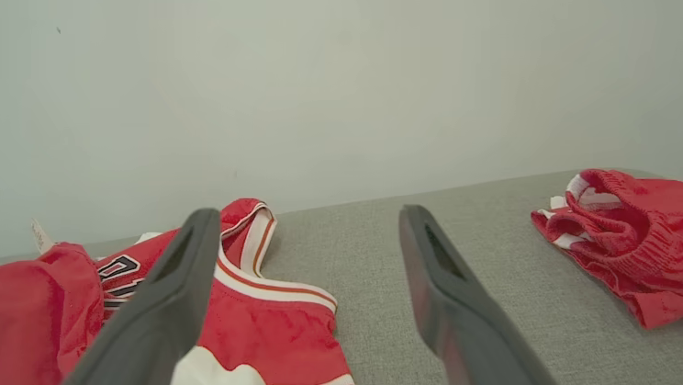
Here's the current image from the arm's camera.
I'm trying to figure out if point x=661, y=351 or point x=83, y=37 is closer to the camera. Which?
point x=661, y=351
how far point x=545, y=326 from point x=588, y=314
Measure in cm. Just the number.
3.0
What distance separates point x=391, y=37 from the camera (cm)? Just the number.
60.8
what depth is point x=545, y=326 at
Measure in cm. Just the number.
28.2
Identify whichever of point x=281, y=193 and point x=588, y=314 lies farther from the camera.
point x=281, y=193
